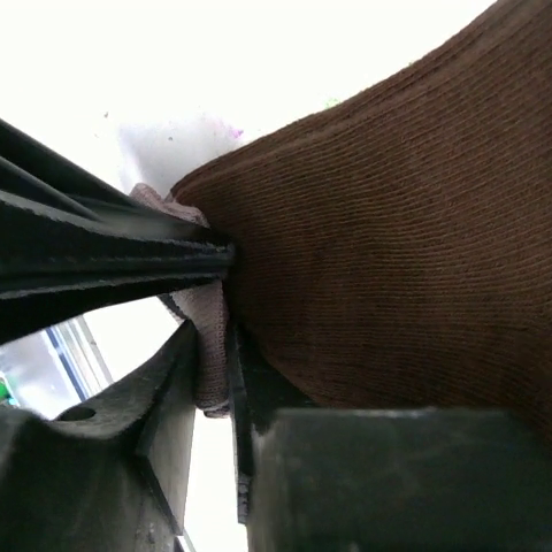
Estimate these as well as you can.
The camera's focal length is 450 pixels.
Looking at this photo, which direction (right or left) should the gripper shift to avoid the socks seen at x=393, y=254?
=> Left.
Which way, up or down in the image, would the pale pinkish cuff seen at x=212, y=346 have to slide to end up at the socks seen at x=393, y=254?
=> Up.
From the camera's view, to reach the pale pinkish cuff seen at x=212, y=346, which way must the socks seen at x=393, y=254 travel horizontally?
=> Left.
